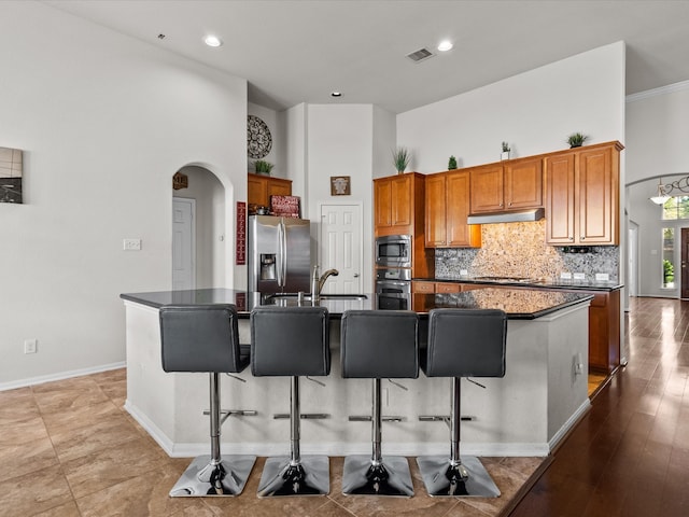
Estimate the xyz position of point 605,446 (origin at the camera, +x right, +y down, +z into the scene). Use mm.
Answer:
(1671, 1202, 2482)

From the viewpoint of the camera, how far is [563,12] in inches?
148

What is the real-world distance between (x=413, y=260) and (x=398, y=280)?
0.37 m

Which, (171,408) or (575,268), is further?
(575,268)

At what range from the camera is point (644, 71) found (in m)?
4.84

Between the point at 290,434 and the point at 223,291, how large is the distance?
4.10 ft

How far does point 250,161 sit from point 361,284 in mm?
2556

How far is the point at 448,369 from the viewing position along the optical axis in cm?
192

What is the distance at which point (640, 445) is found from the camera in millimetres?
2504

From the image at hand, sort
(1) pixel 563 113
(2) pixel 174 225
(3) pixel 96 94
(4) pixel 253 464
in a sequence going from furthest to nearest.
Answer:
(2) pixel 174 225
(1) pixel 563 113
(3) pixel 96 94
(4) pixel 253 464

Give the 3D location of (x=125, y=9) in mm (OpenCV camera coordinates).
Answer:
(-2092, -2380, 3703)

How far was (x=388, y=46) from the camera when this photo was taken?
4418 millimetres

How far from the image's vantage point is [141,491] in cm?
199

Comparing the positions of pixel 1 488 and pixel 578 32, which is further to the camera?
pixel 578 32

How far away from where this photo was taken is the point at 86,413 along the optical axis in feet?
9.75

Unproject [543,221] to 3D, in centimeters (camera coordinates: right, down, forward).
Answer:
(249, -47, 486)

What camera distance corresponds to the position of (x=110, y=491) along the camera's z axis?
1986 mm

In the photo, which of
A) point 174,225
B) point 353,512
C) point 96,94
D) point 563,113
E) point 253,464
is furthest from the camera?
point 174,225

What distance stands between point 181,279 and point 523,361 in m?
4.79

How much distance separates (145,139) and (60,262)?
157cm

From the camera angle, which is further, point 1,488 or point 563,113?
point 563,113

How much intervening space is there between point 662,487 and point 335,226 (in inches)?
186

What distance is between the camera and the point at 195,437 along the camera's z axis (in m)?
2.37
